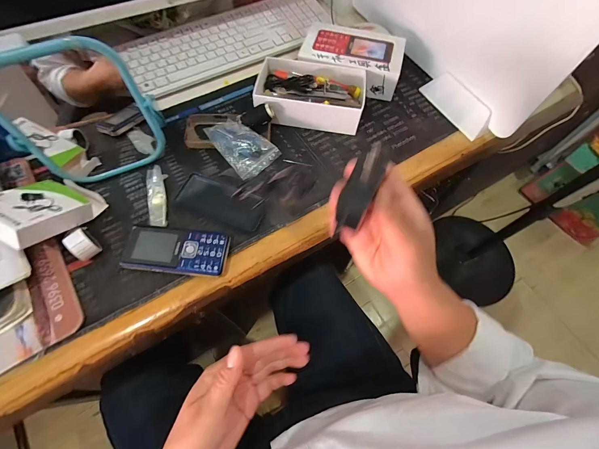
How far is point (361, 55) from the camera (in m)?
0.498
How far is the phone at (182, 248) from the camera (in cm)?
37.6
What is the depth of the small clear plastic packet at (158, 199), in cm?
41.4
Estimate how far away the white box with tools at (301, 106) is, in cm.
48.5
